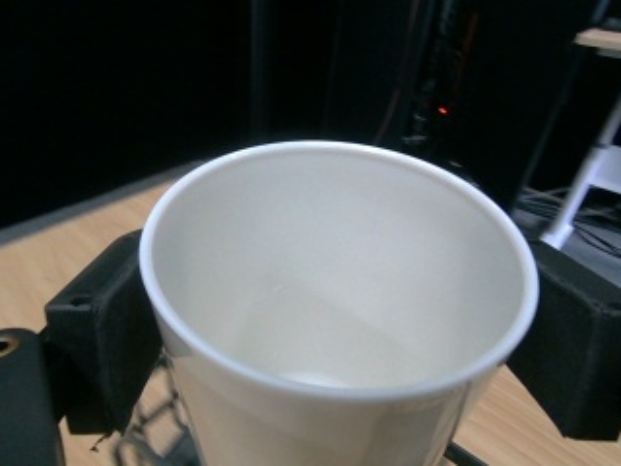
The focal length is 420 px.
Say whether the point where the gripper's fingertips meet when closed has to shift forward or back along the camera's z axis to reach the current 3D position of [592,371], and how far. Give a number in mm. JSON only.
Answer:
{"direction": "back", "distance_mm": 42}

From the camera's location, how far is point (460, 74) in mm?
1723

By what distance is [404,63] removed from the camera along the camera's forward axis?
3.986 feet

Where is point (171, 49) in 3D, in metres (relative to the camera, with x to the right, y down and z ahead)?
(-0.394, -0.521, 1.168)

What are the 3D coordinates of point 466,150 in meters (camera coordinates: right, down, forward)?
(0.655, -0.348, 1.825)

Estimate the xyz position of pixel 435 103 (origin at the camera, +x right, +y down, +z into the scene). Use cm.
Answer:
(50.9, -52.8, 176.1)

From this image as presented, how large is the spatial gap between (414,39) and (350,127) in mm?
319

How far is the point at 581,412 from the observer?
0.073m

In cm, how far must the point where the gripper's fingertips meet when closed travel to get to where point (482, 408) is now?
26.9

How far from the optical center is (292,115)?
1.422m

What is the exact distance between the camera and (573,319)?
73mm

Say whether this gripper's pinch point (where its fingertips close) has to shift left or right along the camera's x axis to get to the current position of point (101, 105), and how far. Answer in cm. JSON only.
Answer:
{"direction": "left", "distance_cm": 56.8}

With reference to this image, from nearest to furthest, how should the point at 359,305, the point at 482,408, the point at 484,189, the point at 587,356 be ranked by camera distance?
1. the point at 587,356
2. the point at 359,305
3. the point at 482,408
4. the point at 484,189

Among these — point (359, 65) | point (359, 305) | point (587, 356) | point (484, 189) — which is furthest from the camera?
point (484, 189)

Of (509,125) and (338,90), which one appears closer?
(338,90)

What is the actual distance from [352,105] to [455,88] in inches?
23.38

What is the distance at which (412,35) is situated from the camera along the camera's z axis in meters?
1.166

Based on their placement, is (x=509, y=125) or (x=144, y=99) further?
(x=509, y=125)

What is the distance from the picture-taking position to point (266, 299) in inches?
4.77

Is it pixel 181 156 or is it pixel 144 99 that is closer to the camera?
pixel 144 99

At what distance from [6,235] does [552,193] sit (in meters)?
1.941

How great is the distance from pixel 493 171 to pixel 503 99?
0.255 metres

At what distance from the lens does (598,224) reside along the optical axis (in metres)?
1.724

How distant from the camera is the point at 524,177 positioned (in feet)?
4.671

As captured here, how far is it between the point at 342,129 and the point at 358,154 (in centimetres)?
134.0

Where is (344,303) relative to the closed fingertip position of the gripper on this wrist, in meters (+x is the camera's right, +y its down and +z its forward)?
(0.009, 0.015, 0.013)

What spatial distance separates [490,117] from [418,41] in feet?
1.971
